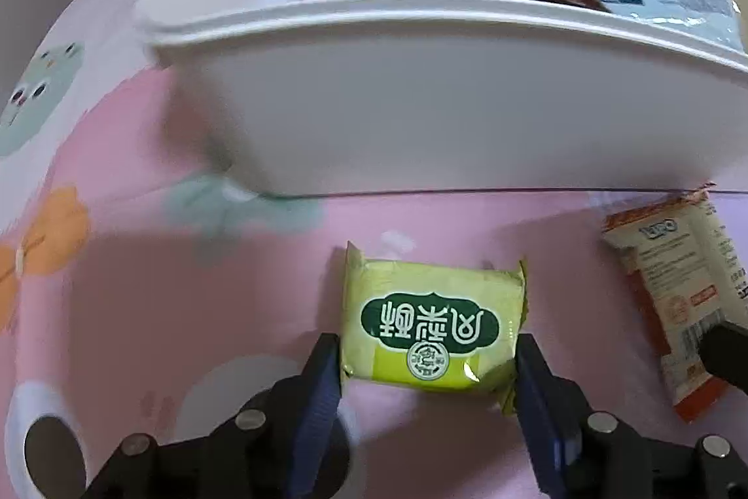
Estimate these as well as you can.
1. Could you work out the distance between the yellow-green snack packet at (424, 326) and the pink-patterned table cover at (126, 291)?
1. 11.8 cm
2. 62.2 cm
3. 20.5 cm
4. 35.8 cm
1. 11.8 cm
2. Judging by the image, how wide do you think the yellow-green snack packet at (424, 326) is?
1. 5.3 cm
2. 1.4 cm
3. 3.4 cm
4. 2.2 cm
3. 3.4 cm
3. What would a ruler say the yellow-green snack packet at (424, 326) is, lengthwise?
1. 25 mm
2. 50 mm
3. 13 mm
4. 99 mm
2. 50 mm
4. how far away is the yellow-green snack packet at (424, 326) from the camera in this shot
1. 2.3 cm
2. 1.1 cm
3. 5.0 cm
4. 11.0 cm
4. 11.0 cm
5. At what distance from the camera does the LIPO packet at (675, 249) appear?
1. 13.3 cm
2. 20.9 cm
1. 13.3 cm
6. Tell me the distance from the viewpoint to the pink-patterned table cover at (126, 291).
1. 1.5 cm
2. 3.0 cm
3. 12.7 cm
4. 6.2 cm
3. 12.7 cm
